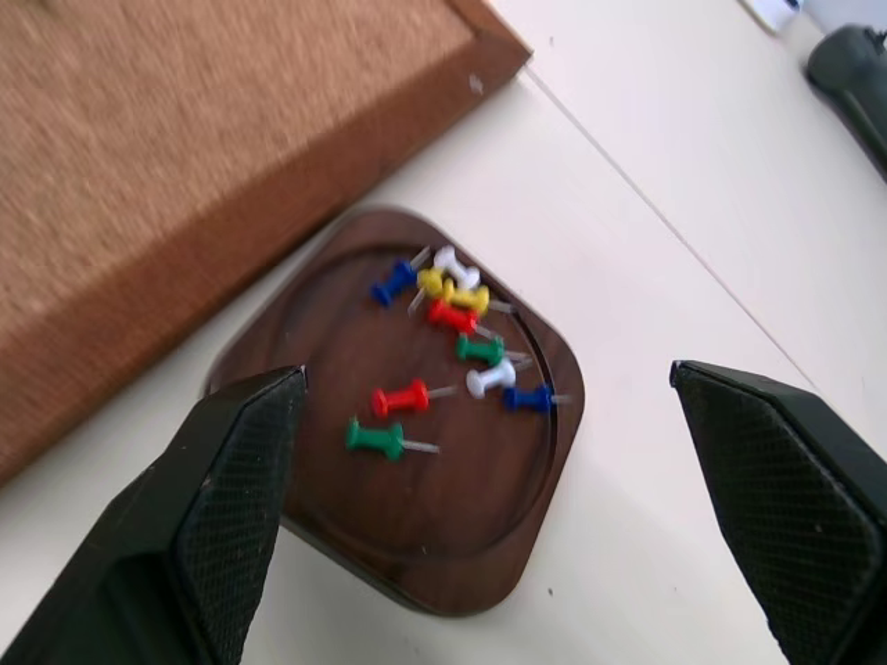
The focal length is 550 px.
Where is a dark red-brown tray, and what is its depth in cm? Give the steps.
Position in the image: (438, 529)
Edges: (276, 298), (537, 534)
Apparent size = √((537 − 276)² + (534 − 298)²) = 352 px
True size ≈ 10.6 cm
Depth = focal length × true size ÷ apparent size = 550 × 10.6 ÷ 352 = 16.6 cm
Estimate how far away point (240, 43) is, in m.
0.158
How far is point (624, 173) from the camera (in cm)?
26.6
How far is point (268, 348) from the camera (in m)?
0.141
